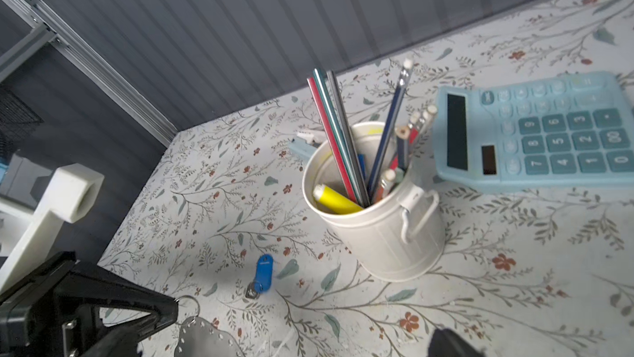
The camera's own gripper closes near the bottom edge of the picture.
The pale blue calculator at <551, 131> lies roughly 30.8 cm from the fingertips.
